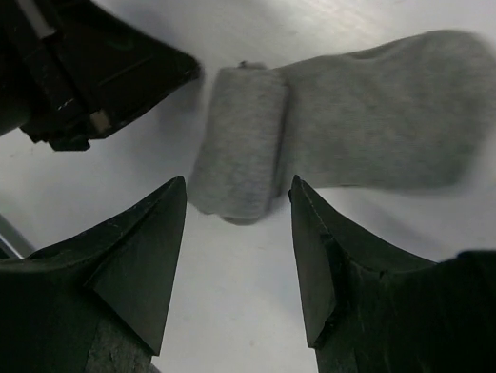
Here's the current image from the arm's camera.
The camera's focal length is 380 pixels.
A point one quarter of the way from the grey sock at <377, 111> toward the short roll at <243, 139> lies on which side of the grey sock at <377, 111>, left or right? Left.
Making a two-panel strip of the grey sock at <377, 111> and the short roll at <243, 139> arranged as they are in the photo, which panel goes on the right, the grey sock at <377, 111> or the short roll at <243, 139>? The grey sock.
